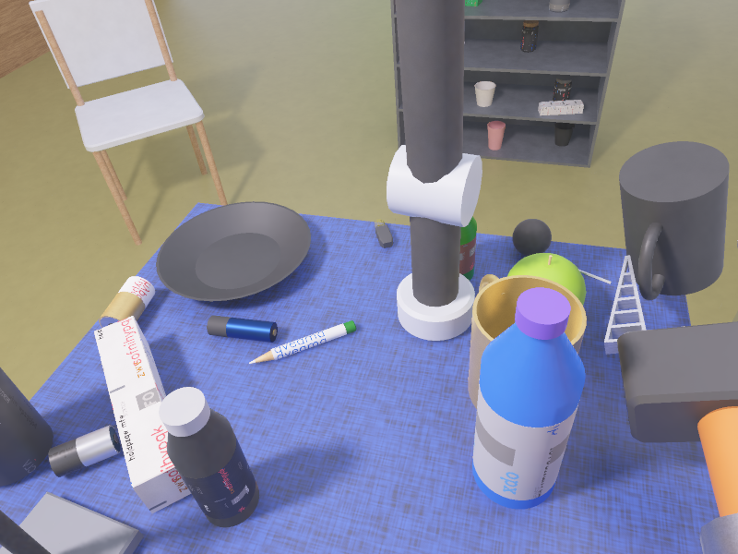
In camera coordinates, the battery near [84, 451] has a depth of 47.2 centimetres.
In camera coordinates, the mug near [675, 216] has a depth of 43.8 centimetres.
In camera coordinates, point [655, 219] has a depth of 44.8 centimetres.
